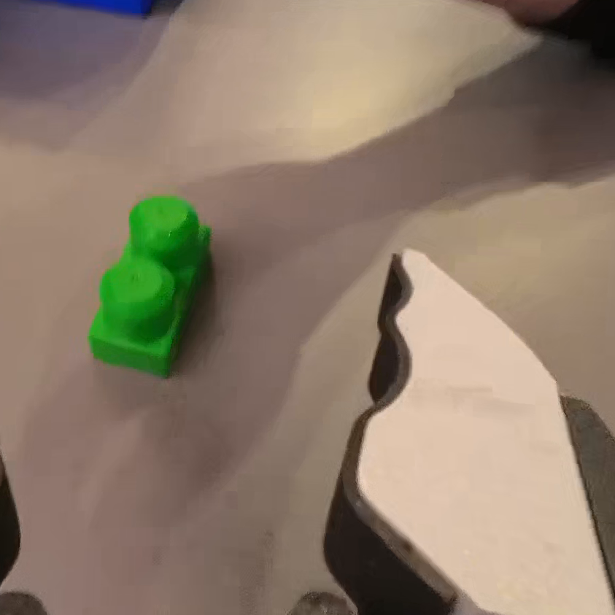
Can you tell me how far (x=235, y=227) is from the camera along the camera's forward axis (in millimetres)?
264

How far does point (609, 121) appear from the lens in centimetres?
34.3

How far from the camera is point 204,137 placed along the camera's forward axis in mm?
291

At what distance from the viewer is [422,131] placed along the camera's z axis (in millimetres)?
318

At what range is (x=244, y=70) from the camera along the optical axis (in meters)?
0.325

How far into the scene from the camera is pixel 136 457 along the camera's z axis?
20.1 cm

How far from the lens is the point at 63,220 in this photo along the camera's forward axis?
24.9cm
